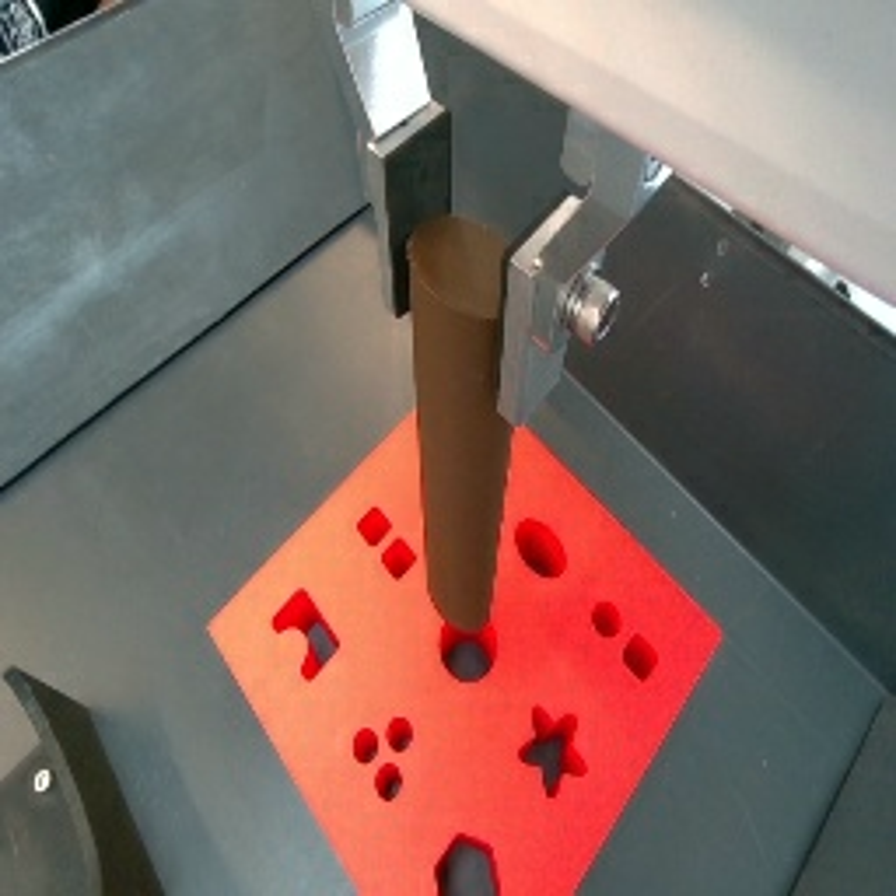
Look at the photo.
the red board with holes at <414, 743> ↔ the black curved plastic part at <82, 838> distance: 0.179 m.
